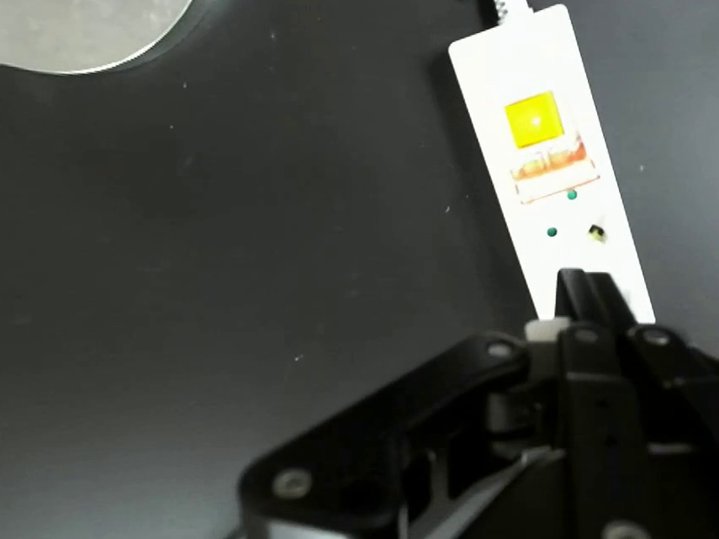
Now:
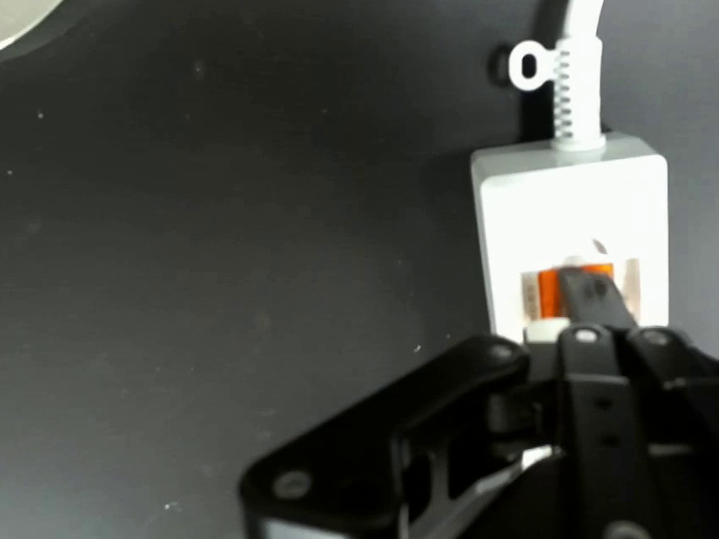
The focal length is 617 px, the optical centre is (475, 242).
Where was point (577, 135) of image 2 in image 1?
[510, 10]
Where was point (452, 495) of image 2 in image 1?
on the gripper
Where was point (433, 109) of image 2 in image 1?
[422, 26]
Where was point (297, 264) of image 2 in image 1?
[356, 153]
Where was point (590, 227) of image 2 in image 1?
[529, 65]
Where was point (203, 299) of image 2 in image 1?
[301, 190]
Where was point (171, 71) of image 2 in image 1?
[258, 38]
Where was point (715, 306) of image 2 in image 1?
[659, 129]
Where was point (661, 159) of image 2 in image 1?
[564, 8]
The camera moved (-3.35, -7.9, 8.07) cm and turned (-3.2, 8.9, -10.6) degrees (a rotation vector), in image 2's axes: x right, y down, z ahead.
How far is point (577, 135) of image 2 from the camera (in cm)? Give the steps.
In image 1: (510, 10)
Lens distortion: small
Corrected for the turn = (510, 10) rotated by (3.2, -8.9, 10.6) degrees = (460, -28)
Shift in y = -28 - 135 = -163 px
Pixels from centre = -28 - 242 = -270 px
Depth = (focal length * move down - pixels from centre * move ahead) / shift = (617 * (-7.9) - (-270) * 8.07) / (-163) = (-4874.3 - (-2178.9)) / (-163) = -2695.4 / (-163) = 16.5 cm
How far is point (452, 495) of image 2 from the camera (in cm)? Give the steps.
In image 1: it moves with the camera, so can't triangulate
Depth ≈ 11.2 cm
